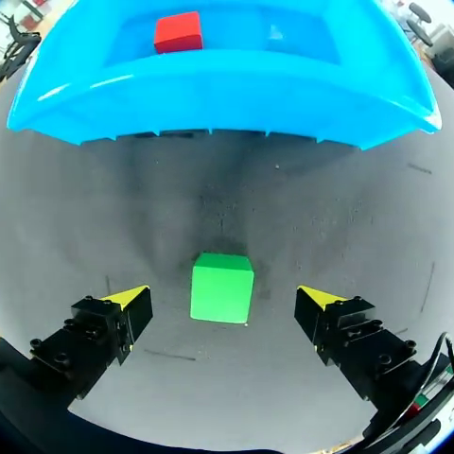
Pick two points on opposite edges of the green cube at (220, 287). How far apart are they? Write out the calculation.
True span ≈ 2.9 cm
Opposite edges: (191, 285), (252, 290)
Span in the image = √((252 − 191)² + (290 − 285)²) = 61 px
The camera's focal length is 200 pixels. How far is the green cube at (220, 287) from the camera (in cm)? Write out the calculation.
Depth = focal length × true span / span in the image = 200 × 2.9 / 61 = 9.5 cm
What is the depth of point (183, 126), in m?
0.106
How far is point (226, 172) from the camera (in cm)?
11.8
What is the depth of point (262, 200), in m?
0.118
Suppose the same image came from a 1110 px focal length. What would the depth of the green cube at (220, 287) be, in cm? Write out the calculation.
Depth = focal length × true span / span in the image = 1110 × 2.9 / 61 = 52.8 cm
